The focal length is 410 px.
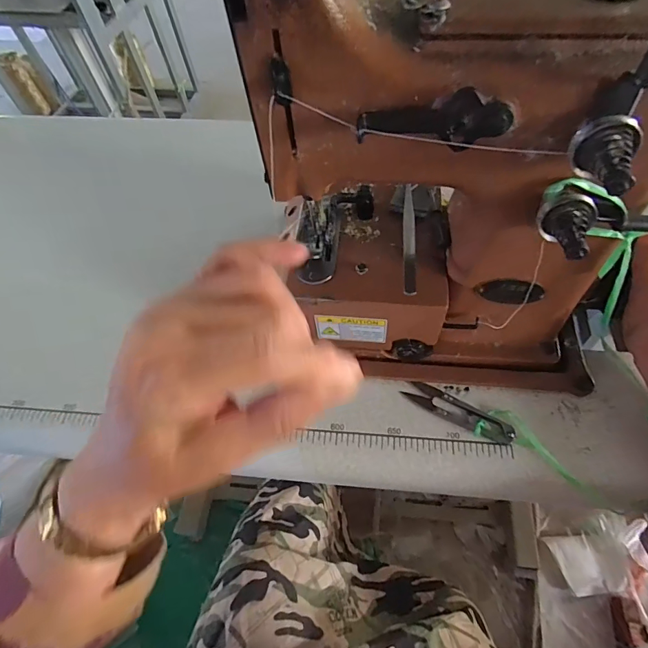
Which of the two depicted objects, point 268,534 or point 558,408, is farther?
point 268,534

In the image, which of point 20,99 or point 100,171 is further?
point 20,99

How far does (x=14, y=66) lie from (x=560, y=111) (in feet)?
8.278

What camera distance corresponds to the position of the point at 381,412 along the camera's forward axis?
0.374 metres

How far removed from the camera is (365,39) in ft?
0.652

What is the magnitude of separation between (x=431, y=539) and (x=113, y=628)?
33.12 inches

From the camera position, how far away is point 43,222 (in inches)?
37.72

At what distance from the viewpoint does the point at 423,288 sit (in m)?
0.323

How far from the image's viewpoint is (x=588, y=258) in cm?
28.2

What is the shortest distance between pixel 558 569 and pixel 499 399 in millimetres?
780

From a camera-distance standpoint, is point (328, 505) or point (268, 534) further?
point (328, 505)

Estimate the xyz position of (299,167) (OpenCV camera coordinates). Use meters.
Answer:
(-0.015, -0.101, 0.263)

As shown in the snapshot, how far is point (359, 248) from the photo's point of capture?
0.354 metres

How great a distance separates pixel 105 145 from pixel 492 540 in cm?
128.0

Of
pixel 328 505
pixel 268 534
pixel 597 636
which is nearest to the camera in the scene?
pixel 268 534

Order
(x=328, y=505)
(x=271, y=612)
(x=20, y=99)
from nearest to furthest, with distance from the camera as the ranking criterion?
(x=271, y=612), (x=328, y=505), (x=20, y=99)

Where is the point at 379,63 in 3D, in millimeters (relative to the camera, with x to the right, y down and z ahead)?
(29, -132, 203)

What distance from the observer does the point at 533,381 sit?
0.381 meters

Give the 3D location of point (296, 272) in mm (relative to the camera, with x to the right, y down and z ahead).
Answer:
(-23, -44, 348)

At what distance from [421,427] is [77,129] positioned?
100.9cm

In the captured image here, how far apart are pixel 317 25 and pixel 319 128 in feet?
0.168

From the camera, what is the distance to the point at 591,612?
84.6 centimetres

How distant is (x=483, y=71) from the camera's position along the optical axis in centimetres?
19.7
